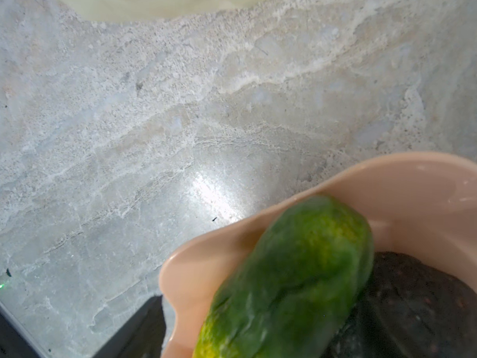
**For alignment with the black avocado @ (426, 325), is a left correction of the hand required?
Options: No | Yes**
No

